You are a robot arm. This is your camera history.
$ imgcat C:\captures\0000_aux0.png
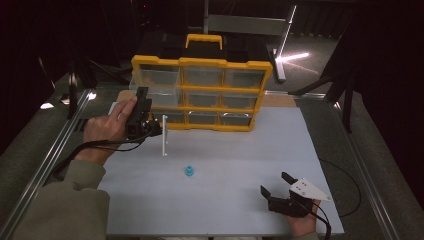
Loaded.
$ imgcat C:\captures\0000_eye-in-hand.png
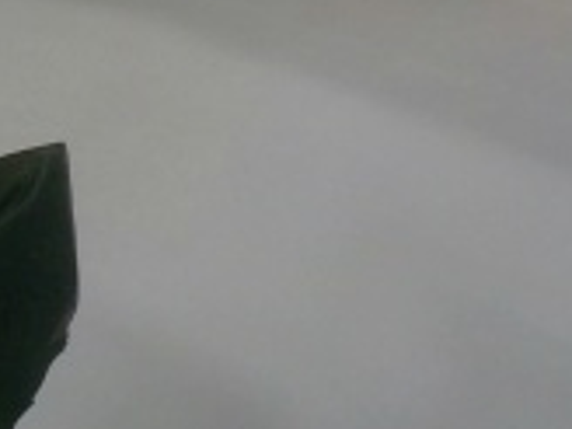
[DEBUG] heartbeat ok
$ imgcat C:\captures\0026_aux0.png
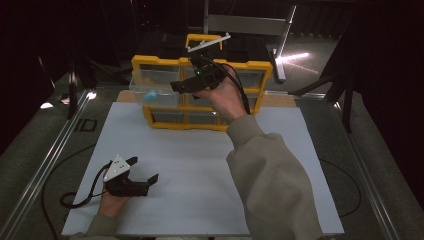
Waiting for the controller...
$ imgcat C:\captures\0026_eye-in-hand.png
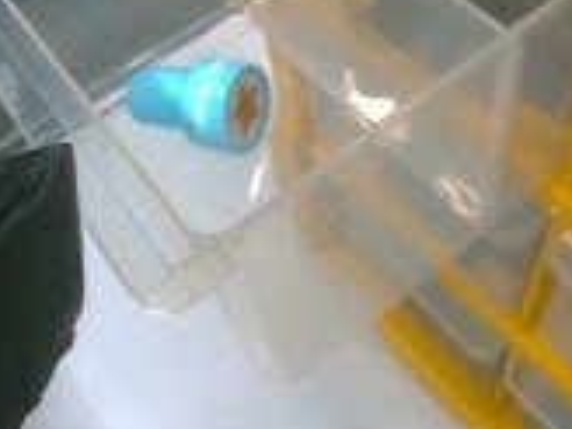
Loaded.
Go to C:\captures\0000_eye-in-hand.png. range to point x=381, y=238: 20.1 centimeters
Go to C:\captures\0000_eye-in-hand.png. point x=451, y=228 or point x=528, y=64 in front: point x=451, y=228
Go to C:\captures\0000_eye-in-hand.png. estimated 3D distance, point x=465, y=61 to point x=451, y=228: 7.8 centimeters
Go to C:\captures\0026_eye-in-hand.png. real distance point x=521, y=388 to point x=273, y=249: 20.0 centimeters
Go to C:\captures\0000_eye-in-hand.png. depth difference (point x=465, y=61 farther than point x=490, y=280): 6.3 centimeters
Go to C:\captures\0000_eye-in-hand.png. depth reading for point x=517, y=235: 20.0 centimeters
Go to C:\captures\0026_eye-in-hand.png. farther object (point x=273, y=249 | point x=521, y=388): point x=521, y=388
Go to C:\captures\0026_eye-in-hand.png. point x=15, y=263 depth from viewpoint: 8.0 centimeters
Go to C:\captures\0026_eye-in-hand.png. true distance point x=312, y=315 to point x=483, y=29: 6.7 centimeters
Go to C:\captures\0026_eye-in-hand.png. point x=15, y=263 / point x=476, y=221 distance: 12.5 centimeters
